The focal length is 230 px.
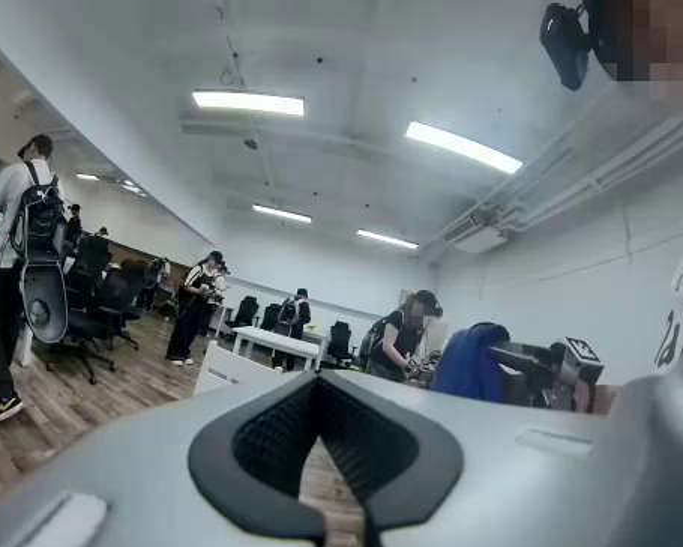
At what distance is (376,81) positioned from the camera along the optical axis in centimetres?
215.1

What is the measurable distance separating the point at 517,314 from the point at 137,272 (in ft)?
16.224

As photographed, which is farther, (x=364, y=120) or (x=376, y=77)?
(x=364, y=120)

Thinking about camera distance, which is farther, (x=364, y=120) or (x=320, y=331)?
(x=320, y=331)

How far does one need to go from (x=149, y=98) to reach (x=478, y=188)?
202.54 inches

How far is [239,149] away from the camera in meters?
3.458

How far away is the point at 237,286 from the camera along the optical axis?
5472 millimetres

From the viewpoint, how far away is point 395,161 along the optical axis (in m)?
3.195

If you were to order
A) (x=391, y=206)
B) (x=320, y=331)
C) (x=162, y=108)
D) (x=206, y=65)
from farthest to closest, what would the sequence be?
1. (x=320, y=331)
2. (x=391, y=206)
3. (x=162, y=108)
4. (x=206, y=65)

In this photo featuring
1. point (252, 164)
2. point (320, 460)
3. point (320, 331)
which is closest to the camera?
point (320, 460)

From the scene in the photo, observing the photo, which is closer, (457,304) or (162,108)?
(162,108)

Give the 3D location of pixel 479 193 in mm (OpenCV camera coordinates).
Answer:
(2245, -1253, 3271)

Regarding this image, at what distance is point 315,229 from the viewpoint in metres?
5.775

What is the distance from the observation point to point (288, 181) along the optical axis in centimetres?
419.2

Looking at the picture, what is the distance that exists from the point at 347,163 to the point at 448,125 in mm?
1642

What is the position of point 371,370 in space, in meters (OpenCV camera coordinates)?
(0.264, 0.827, 1.869)

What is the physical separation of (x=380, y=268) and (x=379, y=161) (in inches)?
124.35

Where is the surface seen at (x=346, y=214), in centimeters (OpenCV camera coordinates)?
(11.2, -132.7, 495.5)

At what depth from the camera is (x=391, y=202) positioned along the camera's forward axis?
425.5 centimetres

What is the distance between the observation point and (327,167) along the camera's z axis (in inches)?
144.01

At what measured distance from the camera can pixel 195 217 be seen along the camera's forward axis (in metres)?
4.143

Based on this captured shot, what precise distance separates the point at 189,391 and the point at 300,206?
4.184 meters

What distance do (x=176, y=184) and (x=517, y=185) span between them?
18.083 feet
